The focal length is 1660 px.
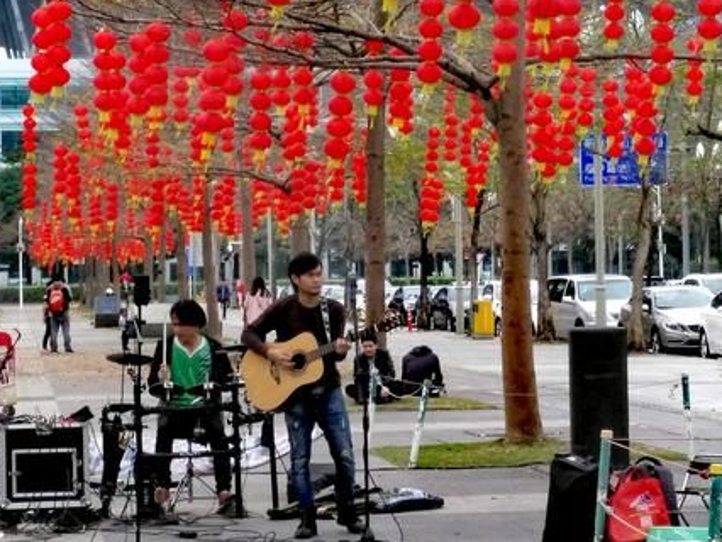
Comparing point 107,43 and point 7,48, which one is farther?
point 7,48

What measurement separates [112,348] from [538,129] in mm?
23726

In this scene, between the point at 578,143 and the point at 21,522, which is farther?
the point at 578,143

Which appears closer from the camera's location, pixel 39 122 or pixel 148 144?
pixel 148 144

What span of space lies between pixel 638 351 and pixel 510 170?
21572 millimetres

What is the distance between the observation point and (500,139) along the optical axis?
16.1m

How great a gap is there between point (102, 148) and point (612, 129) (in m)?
14.5

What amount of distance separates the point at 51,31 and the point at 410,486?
16.5 feet

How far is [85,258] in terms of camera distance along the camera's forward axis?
7905 centimetres

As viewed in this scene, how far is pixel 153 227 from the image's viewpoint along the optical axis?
41348 mm

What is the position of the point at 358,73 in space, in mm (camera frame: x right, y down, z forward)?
(-29, -2215, 18559)

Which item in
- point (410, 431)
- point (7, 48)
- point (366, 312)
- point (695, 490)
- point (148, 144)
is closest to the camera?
point (695, 490)

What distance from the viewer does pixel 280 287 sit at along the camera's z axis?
7553 centimetres

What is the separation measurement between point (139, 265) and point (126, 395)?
185 ft

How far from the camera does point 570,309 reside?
41.6 m

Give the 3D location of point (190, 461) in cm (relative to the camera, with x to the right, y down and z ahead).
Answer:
(-131, 146, 1278)

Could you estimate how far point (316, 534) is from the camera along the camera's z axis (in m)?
11.2

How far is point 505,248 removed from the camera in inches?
633

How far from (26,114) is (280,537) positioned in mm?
13679

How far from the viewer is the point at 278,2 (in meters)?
12.3

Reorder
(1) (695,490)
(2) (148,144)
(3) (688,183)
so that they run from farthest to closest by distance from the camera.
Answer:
(3) (688,183)
(2) (148,144)
(1) (695,490)

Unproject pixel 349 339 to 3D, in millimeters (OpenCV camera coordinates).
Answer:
(-76, 474, 11452)

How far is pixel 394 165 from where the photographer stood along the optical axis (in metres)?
48.6
